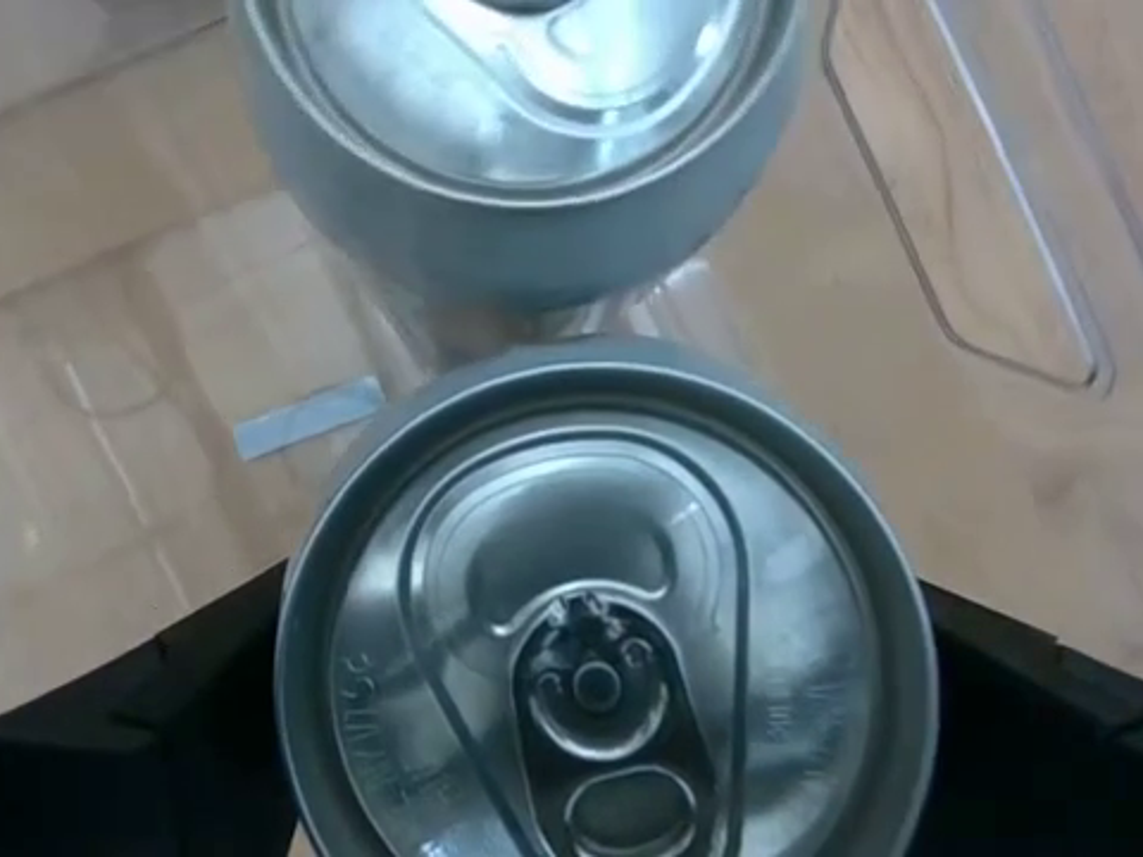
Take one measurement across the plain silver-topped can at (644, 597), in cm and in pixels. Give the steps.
Real size ≈ 5.8 cm
Endpoints: (286, 597), (920, 597)
Apparent size = 920 − 286 = 634 px
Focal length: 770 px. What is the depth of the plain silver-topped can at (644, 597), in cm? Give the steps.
Depth = focal length × real size ÷ apparent size = 770 × 5.8 ÷ 634 = 7.0 cm
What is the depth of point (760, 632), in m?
0.071
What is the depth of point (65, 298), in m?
0.195
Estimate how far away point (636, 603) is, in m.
0.070
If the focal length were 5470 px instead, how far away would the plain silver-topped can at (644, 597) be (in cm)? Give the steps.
Depth = focal length × real size ÷ apparent size = 5470 × 5.8 ÷ 634 = 50.0 cm
